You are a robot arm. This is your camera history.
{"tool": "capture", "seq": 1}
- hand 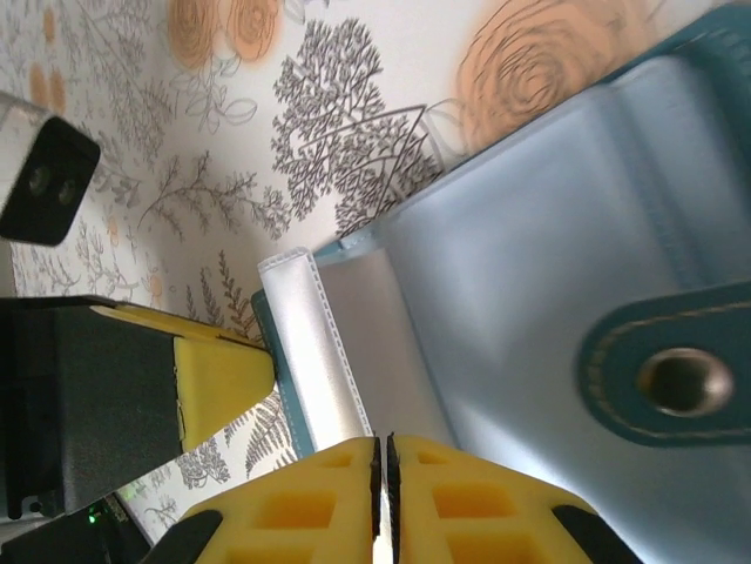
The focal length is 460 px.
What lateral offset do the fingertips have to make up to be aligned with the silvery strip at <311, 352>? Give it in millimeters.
19 mm to the left

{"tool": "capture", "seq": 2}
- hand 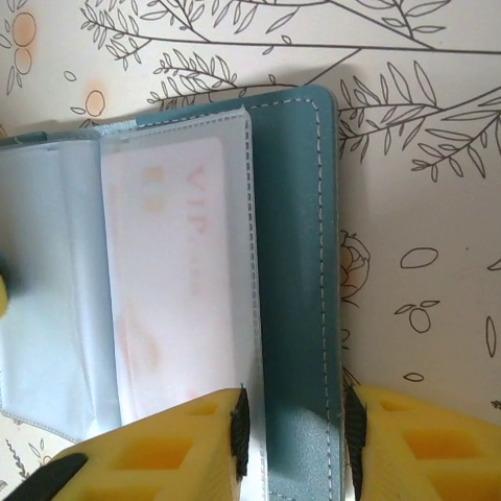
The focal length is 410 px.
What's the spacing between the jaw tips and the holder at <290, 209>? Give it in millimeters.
Approx. 45 mm

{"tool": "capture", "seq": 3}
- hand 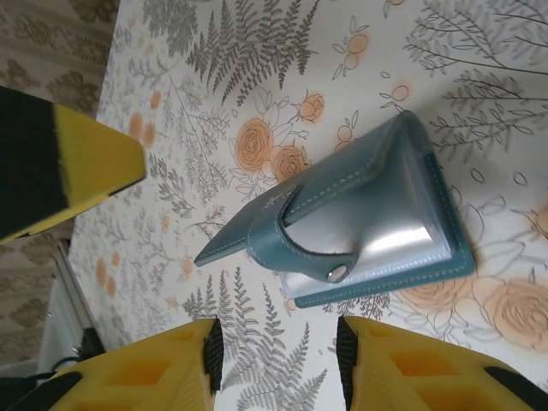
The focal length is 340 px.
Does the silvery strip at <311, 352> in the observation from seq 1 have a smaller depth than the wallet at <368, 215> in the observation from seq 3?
Yes

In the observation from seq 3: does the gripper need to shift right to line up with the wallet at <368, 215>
Yes

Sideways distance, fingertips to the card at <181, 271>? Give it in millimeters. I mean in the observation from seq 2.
30 mm to the left

